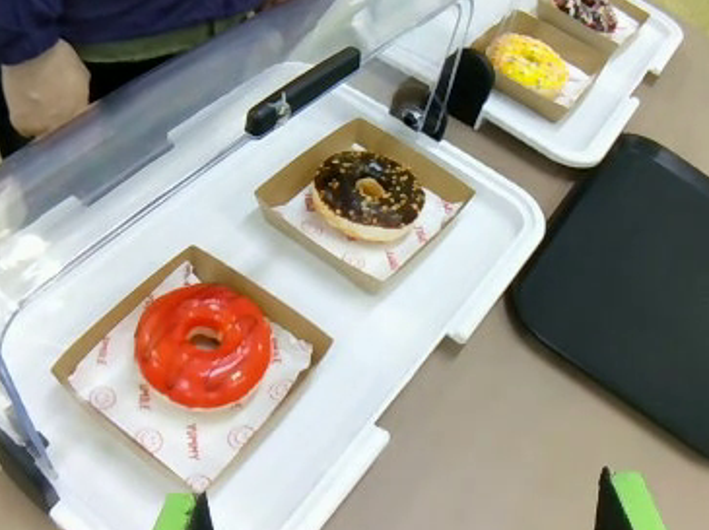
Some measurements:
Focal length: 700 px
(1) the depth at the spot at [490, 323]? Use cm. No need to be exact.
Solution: 56
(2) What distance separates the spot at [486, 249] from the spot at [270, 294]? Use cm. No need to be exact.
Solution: 20
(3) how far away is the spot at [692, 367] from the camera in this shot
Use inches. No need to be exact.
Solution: 22
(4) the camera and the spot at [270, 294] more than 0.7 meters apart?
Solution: Nope
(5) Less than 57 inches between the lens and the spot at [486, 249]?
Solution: Yep
